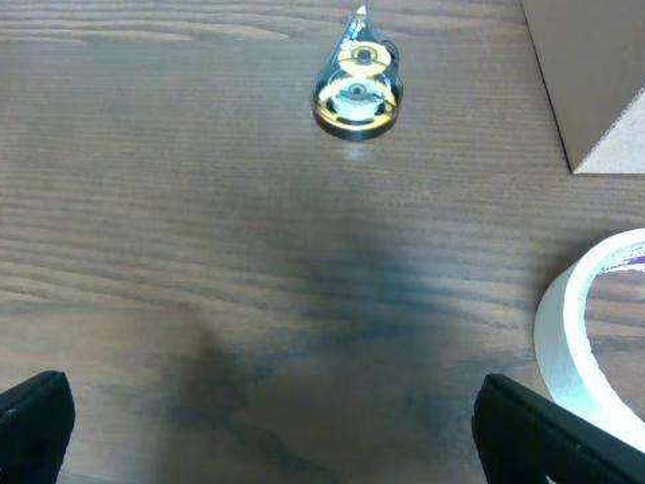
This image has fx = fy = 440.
### Should a rope on the box located at column 613, row 45 be pulled rightwards to centre it in the frame?
[a] no [b] yes
[a]

### If a spotlight crossed the photo starting at the left edge, would it light the box located at column 613, row 45 before or after lighting the centre?
[a] before [b] after
[b]

